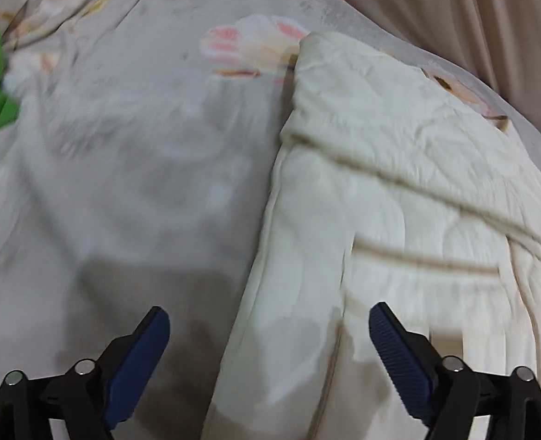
**Question:** Now determine: the spot at (274,271) or the grey floral blanket seen at (106,168), which is farther from the camera? Reply in plain English.
**Answer:** Checking the spot at (274,271) against the grey floral blanket seen at (106,168), the farther from the camera turns out to be the grey floral blanket seen at (106,168).

**Question:** Determine the distance from the grey floral blanket seen at (106,168) to the cream quilted jacket seen at (407,205). Give it in centimeters. Reply in plain English.
**Answer:** The cream quilted jacket seen at (407,205) lies at a distance from the grey floral blanket seen at (106,168) of about 21.1 centimeters.

**Question:** What's the difference between how far the spot at (200,198) is and how far the spot at (288,348) is from the camera? Give it in centimeters. Reply in plain English.
**Answer:** Along the optical axis, the spot at (200,198) is offset behind the spot at (288,348) by 5.5 centimeters.

**Question:** Verify: the spot at (270,256) has smaller depth from the camera than the cream quilted jacket seen at (407,205). Yes or no?
**Answer:** Yes.

**Question:** Kindly provide the distance between the spot at (200,198) and the spot at (274,271). Give it in centimeters. Reply in plain English.
**Answer:** The actual distance between the spot at (200,198) and the spot at (274,271) is close to 7.0 centimeters.

